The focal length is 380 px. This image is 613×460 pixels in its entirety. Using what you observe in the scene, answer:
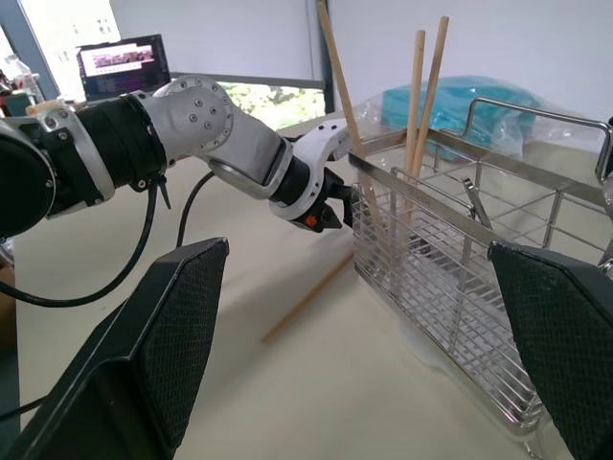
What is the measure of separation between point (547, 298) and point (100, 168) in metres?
0.256

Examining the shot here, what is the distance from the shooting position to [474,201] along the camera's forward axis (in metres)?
0.225

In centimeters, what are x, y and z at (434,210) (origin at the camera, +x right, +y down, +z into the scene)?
(8.0, -1.1, 22.6)

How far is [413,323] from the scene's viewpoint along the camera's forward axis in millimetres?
322

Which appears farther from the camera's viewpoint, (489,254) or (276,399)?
(276,399)

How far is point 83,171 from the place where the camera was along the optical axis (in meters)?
0.242

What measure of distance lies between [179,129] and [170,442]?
24.6 cm

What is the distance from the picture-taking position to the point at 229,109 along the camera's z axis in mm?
299

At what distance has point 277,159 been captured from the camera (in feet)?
1.120

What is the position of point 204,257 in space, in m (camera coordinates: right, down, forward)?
(-0.022, 0.006, 0.085)

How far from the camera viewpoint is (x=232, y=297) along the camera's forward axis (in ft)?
1.239

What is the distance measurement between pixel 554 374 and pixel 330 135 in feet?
1.093

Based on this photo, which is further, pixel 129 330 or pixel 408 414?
pixel 408 414

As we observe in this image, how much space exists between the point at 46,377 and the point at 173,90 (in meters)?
0.264

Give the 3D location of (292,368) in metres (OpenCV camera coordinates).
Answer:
(-0.007, 0.111, 0.303)

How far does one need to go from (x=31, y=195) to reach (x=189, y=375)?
19.9cm

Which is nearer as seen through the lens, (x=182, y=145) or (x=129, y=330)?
(x=129, y=330)

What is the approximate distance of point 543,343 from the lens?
0.255 feet

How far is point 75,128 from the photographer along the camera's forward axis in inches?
9.36

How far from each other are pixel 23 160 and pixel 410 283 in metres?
0.297

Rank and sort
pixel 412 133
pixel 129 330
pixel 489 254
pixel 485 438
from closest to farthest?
1. pixel 129 330
2. pixel 489 254
3. pixel 485 438
4. pixel 412 133

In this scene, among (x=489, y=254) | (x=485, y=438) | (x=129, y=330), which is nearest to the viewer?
(x=129, y=330)

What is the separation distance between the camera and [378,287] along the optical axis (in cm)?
36.7
